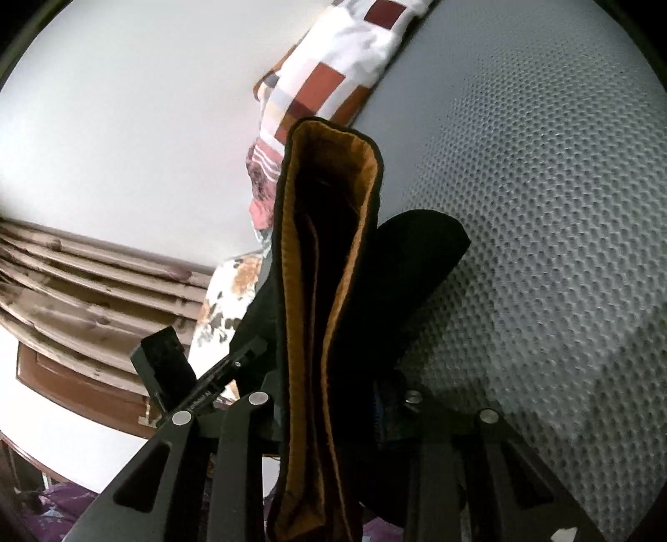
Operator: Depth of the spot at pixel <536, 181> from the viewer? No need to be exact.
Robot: 9 centimeters.
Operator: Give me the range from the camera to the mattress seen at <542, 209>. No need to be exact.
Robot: 9 centimeters.
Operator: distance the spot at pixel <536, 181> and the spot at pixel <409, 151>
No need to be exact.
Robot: 14 centimeters.
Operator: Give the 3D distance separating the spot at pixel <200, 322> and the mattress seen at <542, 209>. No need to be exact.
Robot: 115 centimeters.
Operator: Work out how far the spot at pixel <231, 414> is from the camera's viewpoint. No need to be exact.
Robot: 7 centimeters.
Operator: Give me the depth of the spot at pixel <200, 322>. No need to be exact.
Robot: 100 centimeters.
